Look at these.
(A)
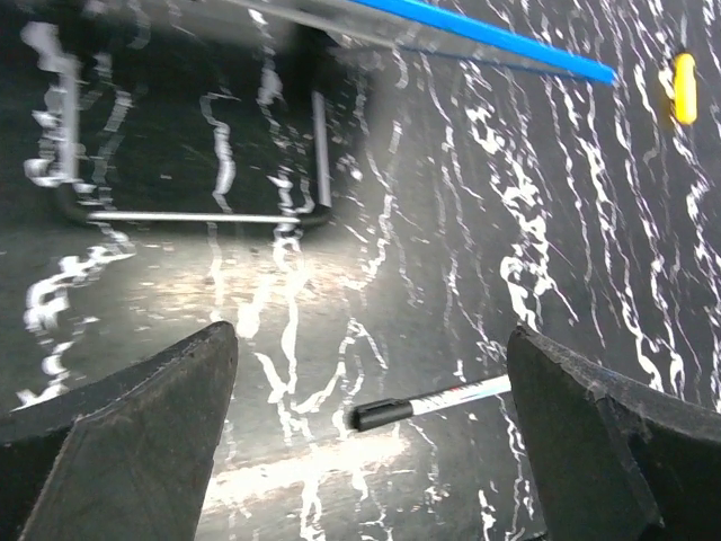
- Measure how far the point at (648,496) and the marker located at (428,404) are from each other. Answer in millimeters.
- 270 mm
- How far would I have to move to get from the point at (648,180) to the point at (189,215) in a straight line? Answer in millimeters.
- 459 mm
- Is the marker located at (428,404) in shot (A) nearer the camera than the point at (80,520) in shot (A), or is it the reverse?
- the point at (80,520) in shot (A)
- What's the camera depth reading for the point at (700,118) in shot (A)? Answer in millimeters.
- 567 mm
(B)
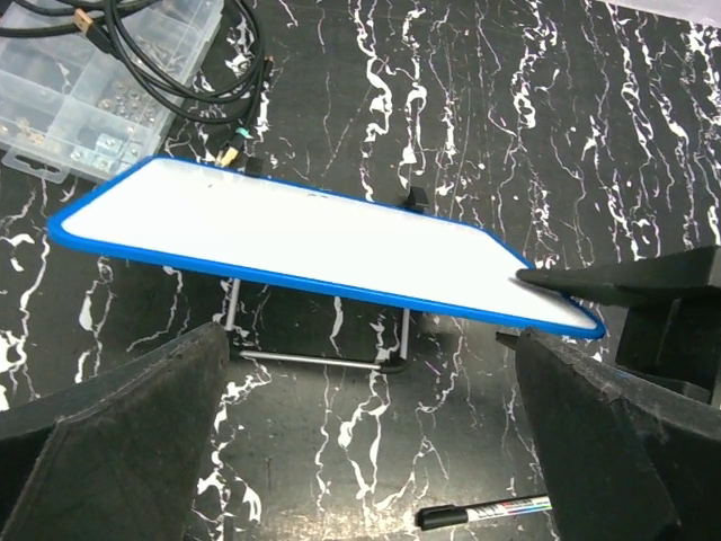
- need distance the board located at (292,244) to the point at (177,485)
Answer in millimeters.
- 173 mm
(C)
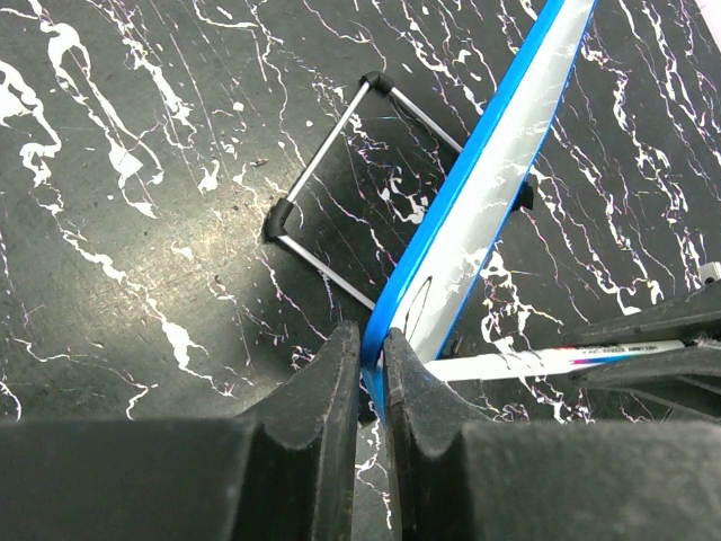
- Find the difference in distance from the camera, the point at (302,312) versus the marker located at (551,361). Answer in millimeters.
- 126 mm
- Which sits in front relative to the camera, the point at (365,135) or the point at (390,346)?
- the point at (390,346)
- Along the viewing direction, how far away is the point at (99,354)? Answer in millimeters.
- 269 mm
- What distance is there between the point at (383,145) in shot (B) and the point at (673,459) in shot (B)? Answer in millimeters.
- 440 mm
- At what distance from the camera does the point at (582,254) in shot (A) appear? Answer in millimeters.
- 438 mm
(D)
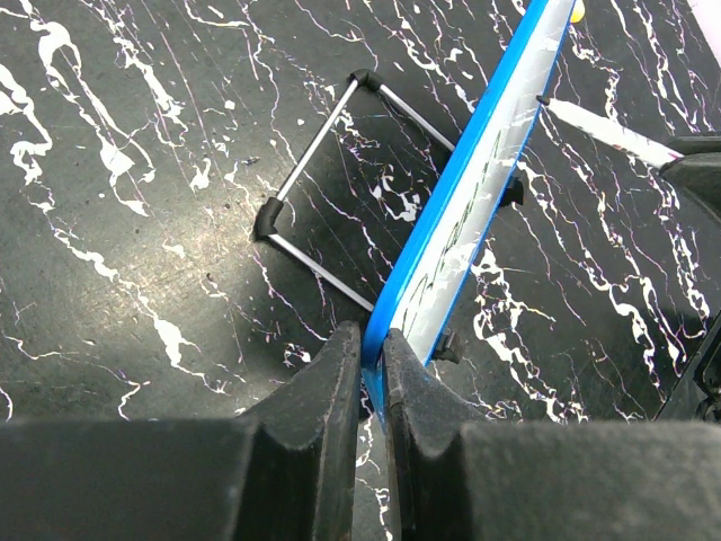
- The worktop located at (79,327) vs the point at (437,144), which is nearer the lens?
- the worktop located at (79,327)
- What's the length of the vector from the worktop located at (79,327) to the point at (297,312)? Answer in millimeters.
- 125 mm
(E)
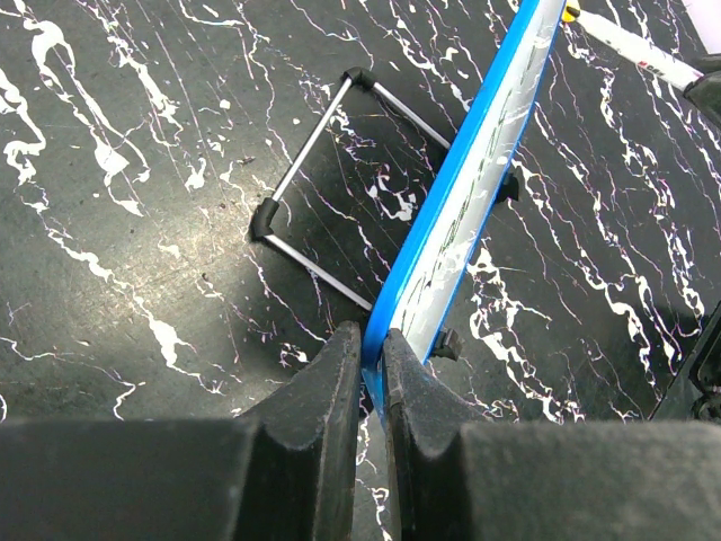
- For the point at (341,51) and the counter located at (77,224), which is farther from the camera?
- the point at (341,51)
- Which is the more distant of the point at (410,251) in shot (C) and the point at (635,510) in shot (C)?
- the point at (410,251) in shot (C)
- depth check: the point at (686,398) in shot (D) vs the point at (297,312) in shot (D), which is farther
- the point at (686,398) in shot (D)
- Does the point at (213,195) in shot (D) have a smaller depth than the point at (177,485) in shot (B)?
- nope
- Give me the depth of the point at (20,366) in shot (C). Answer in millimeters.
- 253 mm
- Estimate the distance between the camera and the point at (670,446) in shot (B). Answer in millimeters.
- 69 mm
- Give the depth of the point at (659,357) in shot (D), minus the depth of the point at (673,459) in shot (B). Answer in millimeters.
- 413 mm
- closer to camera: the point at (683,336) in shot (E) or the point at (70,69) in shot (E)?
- the point at (70,69) in shot (E)
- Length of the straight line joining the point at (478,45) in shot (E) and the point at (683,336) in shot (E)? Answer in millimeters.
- 374 mm
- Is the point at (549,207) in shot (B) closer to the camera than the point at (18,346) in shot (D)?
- nope
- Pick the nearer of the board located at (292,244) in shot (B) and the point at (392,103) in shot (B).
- the board located at (292,244) in shot (B)
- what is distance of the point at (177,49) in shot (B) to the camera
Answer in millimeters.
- 413 mm
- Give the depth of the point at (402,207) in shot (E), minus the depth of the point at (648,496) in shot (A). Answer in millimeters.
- 301 mm
